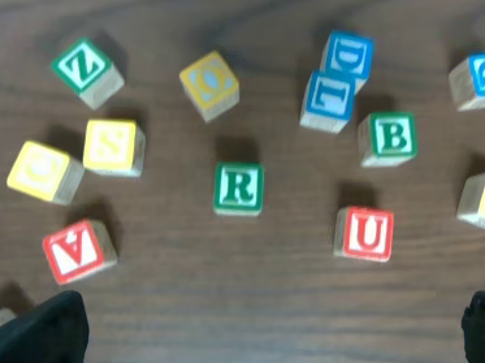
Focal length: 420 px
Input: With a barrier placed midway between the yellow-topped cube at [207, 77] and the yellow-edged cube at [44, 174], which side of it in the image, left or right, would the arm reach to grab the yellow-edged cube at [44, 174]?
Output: Left.
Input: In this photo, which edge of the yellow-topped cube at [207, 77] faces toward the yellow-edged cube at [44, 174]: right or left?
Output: Left.
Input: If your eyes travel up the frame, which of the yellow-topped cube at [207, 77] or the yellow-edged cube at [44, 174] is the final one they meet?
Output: The yellow-topped cube.
